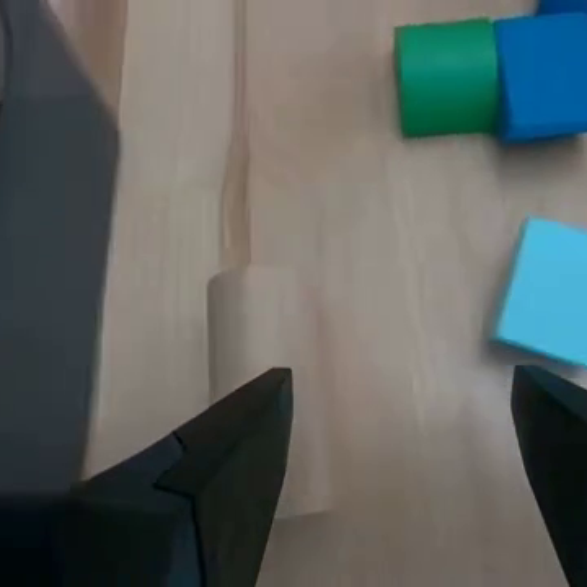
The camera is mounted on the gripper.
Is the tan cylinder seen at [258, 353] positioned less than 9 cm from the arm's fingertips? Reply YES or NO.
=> YES
